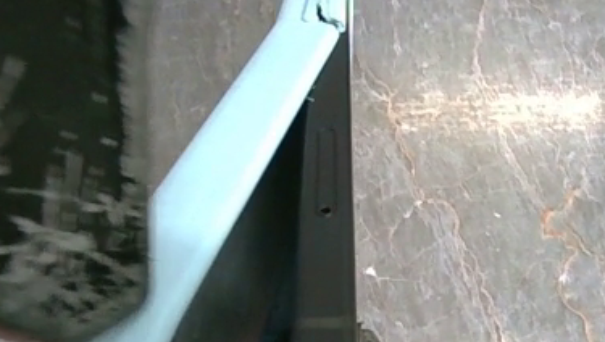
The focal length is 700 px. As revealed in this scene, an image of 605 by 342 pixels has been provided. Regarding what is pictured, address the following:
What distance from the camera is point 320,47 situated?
0.121 metres

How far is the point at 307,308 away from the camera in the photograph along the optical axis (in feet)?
0.281

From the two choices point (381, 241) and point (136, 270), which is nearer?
point (136, 270)

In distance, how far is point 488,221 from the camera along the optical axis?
33.3 cm

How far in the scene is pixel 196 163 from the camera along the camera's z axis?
3.78 inches

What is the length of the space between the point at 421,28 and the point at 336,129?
9.85 inches

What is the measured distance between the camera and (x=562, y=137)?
33.5 centimetres

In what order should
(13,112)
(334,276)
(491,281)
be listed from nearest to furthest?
(13,112) < (334,276) < (491,281)

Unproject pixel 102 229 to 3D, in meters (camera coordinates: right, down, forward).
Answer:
(-0.019, 0.006, 0.067)

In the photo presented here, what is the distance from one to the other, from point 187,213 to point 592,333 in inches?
11.43

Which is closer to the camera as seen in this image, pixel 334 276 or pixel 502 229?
pixel 334 276

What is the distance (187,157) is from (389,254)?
0.814 feet

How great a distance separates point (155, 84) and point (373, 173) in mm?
115

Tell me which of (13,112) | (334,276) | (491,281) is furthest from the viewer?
(491,281)

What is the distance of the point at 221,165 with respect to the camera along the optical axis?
0.316ft

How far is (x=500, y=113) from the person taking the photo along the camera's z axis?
338mm

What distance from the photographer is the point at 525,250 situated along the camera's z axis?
1.084 feet

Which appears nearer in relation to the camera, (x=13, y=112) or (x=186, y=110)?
(x=13, y=112)

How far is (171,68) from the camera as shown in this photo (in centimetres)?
35.2

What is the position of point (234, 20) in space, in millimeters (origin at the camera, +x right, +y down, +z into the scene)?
(-32, -72, 352)

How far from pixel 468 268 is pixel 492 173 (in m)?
0.048

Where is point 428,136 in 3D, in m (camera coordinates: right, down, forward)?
(0.061, -0.016, 0.339)
